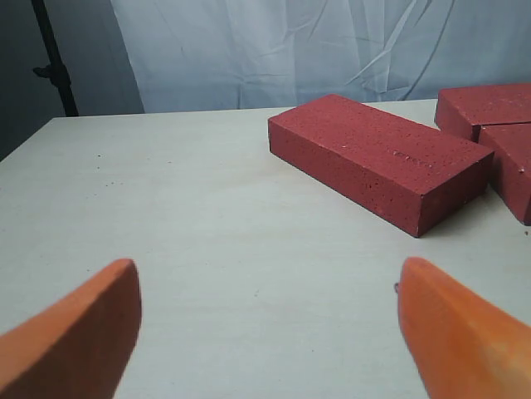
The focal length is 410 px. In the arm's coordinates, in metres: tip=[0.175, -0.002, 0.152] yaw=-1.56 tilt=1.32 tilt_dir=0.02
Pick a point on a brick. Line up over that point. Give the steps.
Brick: at (406, 170)
Spot straight below the gripper: below the picture
Gap right in the picture ~ 0.134 m
Gap up in the picture ~ 0.260 m
Picture right, in the arm's axes = (cos(yaw), sin(yaw)) = (cos(-1.56), sin(-1.56)) = (0.011, -1.000)
Picture up, in the arm's axes = (-sin(yaw), cos(yaw)) = (1.000, 0.011)
Move = gap right * picture right + gap up * picture up = 0.134 * (0.011, -1.000) + 0.260 * (1.000, 0.011) = (0.261, -0.131) m
New position = tip + move = (0.175, -0.002) + (0.261, -0.131) = (0.436, -0.133) m
Distance to move = sqrt(0.261**2 + (-0.131)**2) = 0.292 m
Already lined up (within 0.02 m)? 0.292 >= 0.02, so no
